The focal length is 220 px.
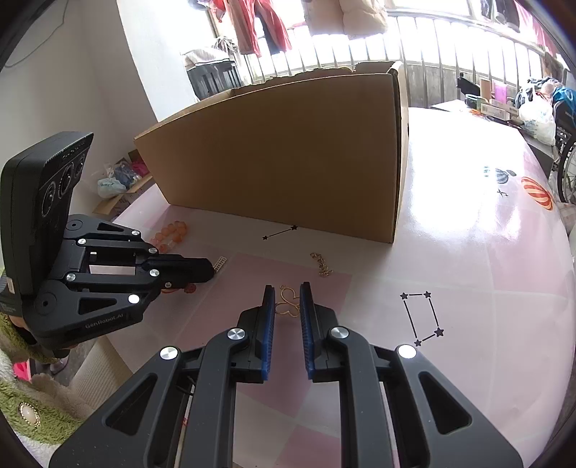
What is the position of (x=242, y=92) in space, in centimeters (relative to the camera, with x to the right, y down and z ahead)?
(-7.5, -25.7, 32.3)

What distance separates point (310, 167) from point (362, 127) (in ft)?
0.142

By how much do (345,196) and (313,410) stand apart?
0.409ft

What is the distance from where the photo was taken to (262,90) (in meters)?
0.102

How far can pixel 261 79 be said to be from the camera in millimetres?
1771

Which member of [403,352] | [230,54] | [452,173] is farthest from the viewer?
[230,54]

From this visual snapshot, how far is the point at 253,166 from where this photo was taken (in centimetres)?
15.3

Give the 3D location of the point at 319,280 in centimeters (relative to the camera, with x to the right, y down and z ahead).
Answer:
(2.2, 2.7, 14.1)

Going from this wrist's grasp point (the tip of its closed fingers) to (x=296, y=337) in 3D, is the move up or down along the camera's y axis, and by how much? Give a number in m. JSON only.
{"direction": "down", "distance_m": 0.020}

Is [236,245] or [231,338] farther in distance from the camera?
[236,245]

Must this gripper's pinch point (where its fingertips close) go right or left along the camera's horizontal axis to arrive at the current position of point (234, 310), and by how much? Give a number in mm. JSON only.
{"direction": "left", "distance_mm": 35}

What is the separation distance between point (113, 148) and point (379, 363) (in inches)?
64.92

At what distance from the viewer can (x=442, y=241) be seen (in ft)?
0.431

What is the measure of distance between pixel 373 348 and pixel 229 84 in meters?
1.605

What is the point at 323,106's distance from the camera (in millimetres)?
96

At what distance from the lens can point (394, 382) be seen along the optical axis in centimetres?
5.7

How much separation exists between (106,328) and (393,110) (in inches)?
6.99

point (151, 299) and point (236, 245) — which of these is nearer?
point (151, 299)

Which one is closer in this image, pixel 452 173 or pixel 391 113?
pixel 391 113

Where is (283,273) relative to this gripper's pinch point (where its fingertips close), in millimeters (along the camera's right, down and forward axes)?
(-3, -12, 25)

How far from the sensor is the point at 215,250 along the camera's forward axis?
0.191 m

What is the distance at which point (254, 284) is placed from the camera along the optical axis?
153mm

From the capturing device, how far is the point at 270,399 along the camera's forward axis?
9.3 cm

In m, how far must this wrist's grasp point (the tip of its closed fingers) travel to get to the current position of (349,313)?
0.038

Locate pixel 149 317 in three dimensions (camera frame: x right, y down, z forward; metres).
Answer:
(-0.114, 0.066, 0.152)

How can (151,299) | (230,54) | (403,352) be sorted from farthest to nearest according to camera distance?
(230,54)
(151,299)
(403,352)

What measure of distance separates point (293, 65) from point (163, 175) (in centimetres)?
197.8
